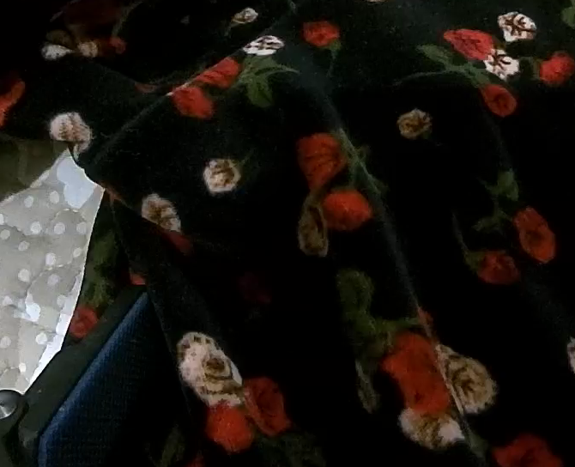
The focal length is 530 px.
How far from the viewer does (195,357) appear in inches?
3.96

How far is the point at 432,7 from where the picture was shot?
0.135 m

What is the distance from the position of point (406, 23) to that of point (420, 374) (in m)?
0.091

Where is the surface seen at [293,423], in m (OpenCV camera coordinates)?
(0.000, 0.037, 0.099)

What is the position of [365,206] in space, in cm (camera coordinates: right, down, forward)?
(1.5, -0.5, 10.3)

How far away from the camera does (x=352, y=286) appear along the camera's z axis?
9.9 cm

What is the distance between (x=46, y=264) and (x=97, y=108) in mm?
46

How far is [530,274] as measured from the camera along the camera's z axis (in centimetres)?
9.6

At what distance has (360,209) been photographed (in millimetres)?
103

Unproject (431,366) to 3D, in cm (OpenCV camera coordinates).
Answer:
(2.4, 2.4, 8.9)

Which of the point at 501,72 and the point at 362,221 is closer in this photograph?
the point at 362,221

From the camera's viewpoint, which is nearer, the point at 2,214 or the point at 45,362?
the point at 45,362

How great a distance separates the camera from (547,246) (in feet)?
0.344

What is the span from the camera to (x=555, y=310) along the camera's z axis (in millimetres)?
93

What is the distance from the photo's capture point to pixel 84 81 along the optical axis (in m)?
0.117

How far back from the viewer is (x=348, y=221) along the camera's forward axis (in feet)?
0.338

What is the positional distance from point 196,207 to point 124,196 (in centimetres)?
1.7

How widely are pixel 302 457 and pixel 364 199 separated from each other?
53 millimetres

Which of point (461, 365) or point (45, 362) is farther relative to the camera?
point (45, 362)

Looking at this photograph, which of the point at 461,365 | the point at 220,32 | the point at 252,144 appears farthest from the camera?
the point at 220,32

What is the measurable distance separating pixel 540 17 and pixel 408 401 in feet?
0.368

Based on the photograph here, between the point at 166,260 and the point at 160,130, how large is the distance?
0.092 feet

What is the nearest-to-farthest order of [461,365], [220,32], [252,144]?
[461,365], [252,144], [220,32]
